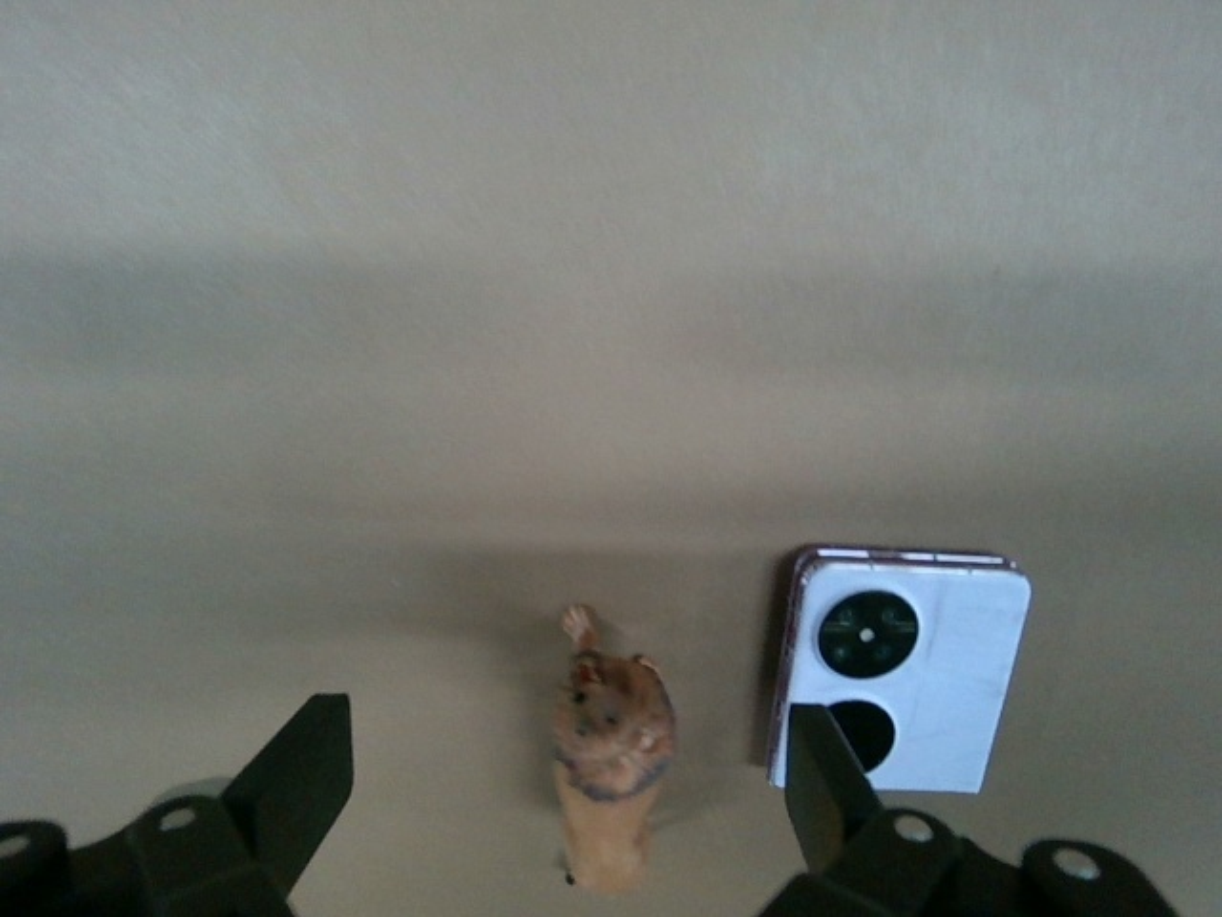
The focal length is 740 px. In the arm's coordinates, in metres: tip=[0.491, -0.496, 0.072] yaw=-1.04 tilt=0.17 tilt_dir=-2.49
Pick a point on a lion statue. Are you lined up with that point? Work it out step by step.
Lion statue: pixel (611, 765)
Where the gripper would land: (572, 710)
Offset right in the picture: about 0.009 m
Offset up in the picture: about -0.012 m
Picture right, in the arm's axes = (cos(yaw), sin(yaw)) = (cos(-1.04), sin(-1.04)) = (0.506, -0.862)
Picture up, in the arm's axes = (-sin(yaw), cos(yaw)) = (0.862, 0.506)
Move = offset right * picture right + offset up * picture up = 0.009 * (0.506, -0.862) + (-0.012) * (0.862, 0.506) = (-0.006, -0.014) m
Goal = tip + move = (0.491, -0.496) + (-0.006, -0.014) = (0.485, -0.510) m
Length of the move = sqrt((-0.006)^2 + (-0.014)^2) = 0.015 m
Lined up (within 0.02 m)? 0.015 < 0.02, so yes
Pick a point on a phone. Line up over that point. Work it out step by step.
Phone: pixel (900, 671)
Where the gripper would land: (572, 710)
Offset right in the picture: about 0.101 m
Offset up in the picture: about -0.022 m (measured parallel to the ground, though from here the point appears above the landing spot)
Picture right, in the arm's axes = (cos(yaw), sin(yaw)) = (cos(-1.04), sin(-1.04)) = (0.506, -0.862)
Picture up, in the arm's axes = (-sin(yaw), cos(yaw)) = (0.862, 0.506)
Move = offset right * picture right + offset up * picture up = 0.101 * (0.506, -0.862) + (-0.022) * (0.862, 0.506) = (0.032, -0.098) m
Goal = tip + move = (0.491, -0.496) + (0.032, -0.098) = (0.523, -0.594) m
Length of the move = sqrt(0.032^2 + (-0.098)^2) = 0.103 m
Already lined up (within 0.02 m)? 0.103 >= 0.02, so no
